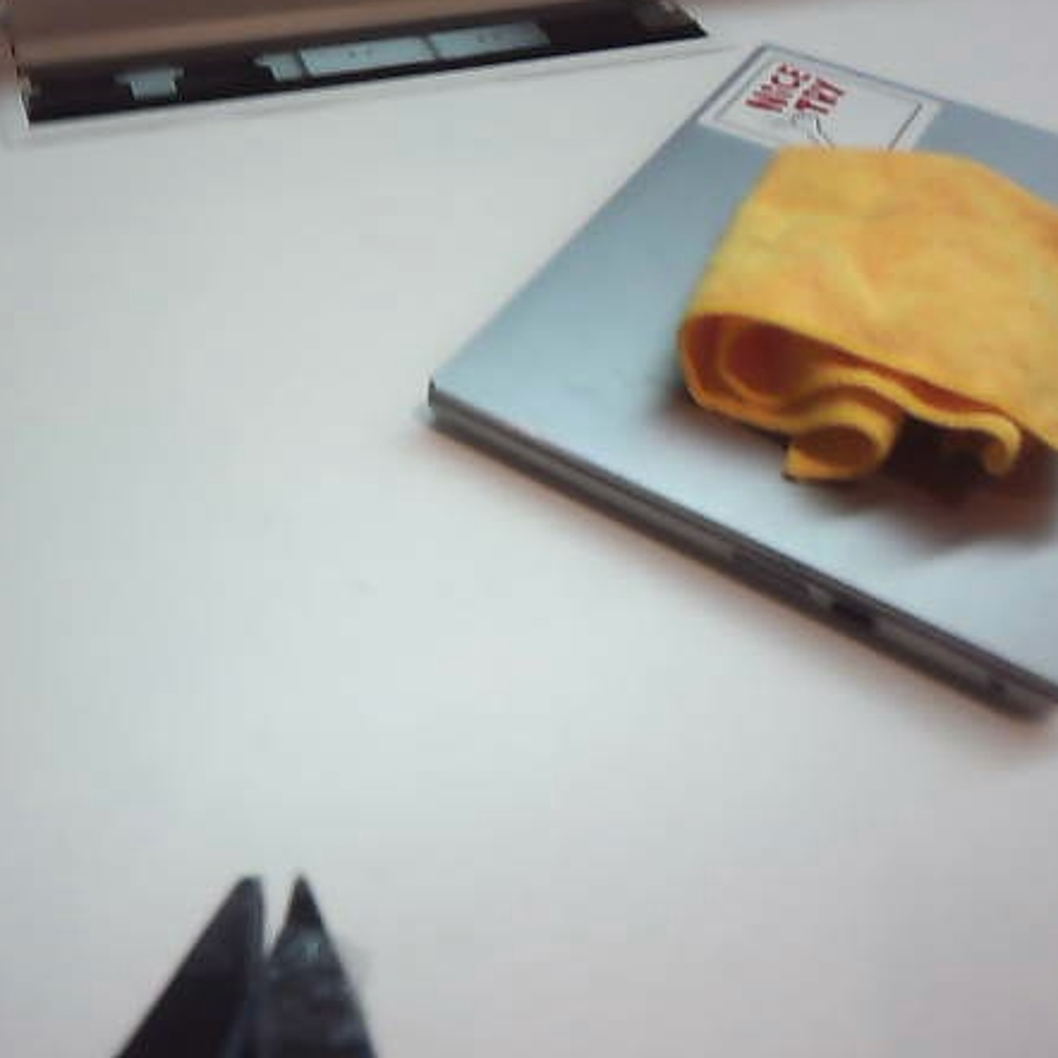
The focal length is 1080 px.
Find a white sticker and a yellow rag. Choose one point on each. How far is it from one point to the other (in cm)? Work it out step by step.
White sticker: pixel (786, 99), depth ≈ 53.1 cm
Yellow rag: pixel (882, 290), depth ≈ 36.8 cm
Offset in the image plane ≈ 12.5 cm
Depth offset = 53.1 − 36.8 = 16.3 cm
Total distance = √(offset in the image plane² + depth offset²) = √(12.5² + 16.3²) = 20.5 cm
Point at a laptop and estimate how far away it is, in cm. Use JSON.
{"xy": [977, 578], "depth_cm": 34.0}
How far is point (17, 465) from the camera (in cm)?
38.5
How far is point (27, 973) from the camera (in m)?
0.273
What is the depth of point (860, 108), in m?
0.528
